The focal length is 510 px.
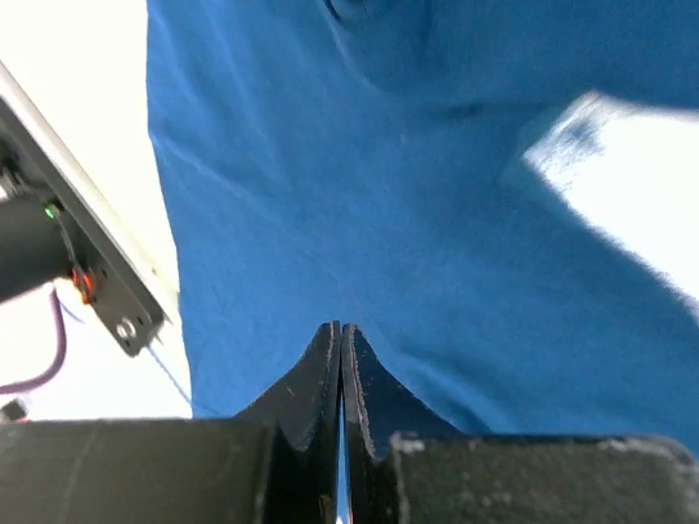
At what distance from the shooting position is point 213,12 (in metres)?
0.192

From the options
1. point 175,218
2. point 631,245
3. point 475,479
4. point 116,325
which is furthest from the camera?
point 116,325

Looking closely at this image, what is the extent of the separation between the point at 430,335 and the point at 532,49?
4.17 inches

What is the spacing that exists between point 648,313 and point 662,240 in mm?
23

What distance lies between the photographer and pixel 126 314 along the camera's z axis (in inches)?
13.09

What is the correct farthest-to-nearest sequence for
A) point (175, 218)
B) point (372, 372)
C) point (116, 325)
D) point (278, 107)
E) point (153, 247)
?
point (116, 325) > point (153, 247) > point (175, 218) > point (278, 107) > point (372, 372)

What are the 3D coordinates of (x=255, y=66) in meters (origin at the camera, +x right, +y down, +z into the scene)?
(-0.035, -0.073, 0.190)

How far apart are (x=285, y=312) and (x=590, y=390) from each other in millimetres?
138

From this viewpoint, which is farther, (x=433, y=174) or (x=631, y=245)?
(x=433, y=174)

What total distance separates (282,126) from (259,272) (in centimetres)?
7.7

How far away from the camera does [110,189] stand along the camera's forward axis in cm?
30.0

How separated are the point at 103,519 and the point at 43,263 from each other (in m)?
0.342

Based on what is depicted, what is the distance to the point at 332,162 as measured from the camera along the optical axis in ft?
0.617

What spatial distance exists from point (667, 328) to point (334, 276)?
0.397 feet

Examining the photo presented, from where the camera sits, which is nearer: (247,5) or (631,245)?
(631,245)

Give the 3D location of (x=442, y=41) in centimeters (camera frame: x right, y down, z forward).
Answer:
(2.6, -6.2, 14.4)

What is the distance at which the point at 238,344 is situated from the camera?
283mm

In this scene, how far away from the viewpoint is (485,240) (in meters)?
0.164

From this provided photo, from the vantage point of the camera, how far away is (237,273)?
10.05 inches

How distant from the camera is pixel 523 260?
0.159 m

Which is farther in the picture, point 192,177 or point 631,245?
point 192,177

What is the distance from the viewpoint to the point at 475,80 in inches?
5.64

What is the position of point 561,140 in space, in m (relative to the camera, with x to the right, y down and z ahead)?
(0.057, -0.033, 0.138)
